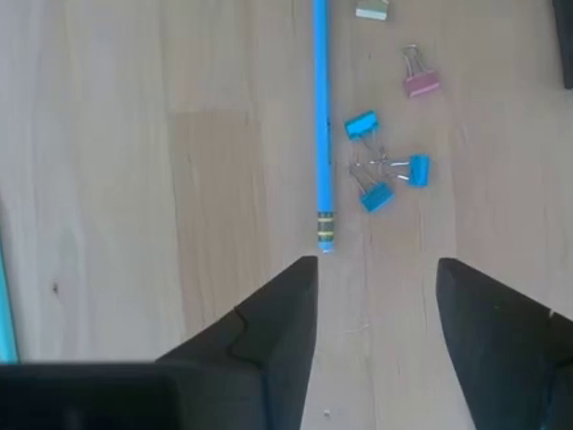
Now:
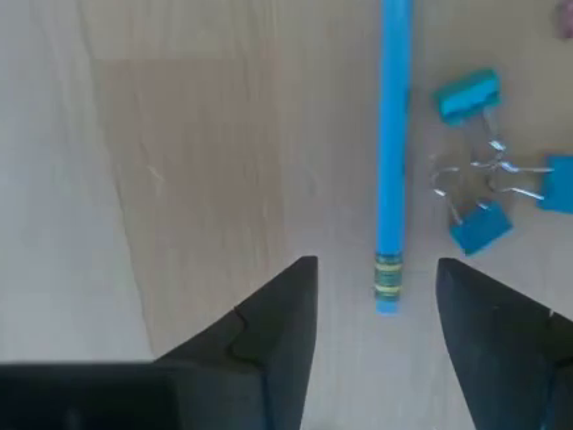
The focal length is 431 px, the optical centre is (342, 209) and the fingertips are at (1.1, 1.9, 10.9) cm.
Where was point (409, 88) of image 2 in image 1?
[329, 121]
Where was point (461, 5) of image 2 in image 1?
[354, 81]
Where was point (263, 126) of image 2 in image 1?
[255, 146]
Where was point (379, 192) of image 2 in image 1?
[317, 176]
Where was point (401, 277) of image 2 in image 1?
[333, 226]
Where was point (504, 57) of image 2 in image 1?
[378, 106]
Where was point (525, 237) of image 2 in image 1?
[402, 200]
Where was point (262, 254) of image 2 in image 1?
[252, 219]
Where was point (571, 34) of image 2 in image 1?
[409, 94]
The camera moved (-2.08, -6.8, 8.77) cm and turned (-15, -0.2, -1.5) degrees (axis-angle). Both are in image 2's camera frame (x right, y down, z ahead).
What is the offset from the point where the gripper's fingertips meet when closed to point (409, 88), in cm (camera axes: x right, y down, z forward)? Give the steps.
Match in image 1: (329, 121)
Lens distortion: small
With the camera's turn undone = (329, 121) rotated by (15, 0.2, 1.5) degrees = (333, -7)
Disparity in y = -7 - 88 = -95 px
Pixels from centre = -7 - 209 = -216 px
Depth = (focal length * move down - pixels from centre * move ahead) / disparity = (431 * (-6.8) - (-216) * 8.77) / (-95) = (-2930.8 - (-1894.32)) / (-95) = -1036.48 / (-95) = 10.9 cm
Right of the camera = (x - centre x) * depth / focal length = (409 - 342) * 10.9 / 431 = 1.7 cm
Down from the camera = (y - centre y) * depth / focal length = (88 - 209) * 10.9 / 431 = -3.1 cm
From the fingertips = (right, down, depth) - fingertips = (1.7, -3.1, 10.9) - (1.1, 1.9, 10.9) = (0.6, -5.0, 0.0) cm
Between the fingers? no
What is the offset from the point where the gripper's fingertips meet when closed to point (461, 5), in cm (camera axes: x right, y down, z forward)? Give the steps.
Match in image 1: (354, 81)
Lens distortion: small
With the camera's turn undone = (354, 81) rotated by (15, 0.2, 1.5) degrees = (362, -55)
Disparity in x = 362 - 461 = -99 px
Pixels from centre = 362 - 342 = 20 px
Depth = (focal length * move right - pixels from centre * move ahead) / disparity = (431 * (-2.08) - 20 * 8.77) / (-99) = (-896.48 - 175.4) / (-99) = -1071.88 / (-99) = 10.8 cm
Right of the camera = (x - centre x) * depth / focal length = (461 - 342) * 10.8 / 431 = 3.0 cm
Down from the camera = (y - centre y) * depth / focal length = (5 - 209) * 10.8 / 431 = -5.1 cm
From the fingertips = (right, down, depth) - fingertips = (3.0, -5.1, 10.8) - (1.1, 1.9, 10.9) = (1.9, -7.0, -0.1) cm
Between the fingers? no
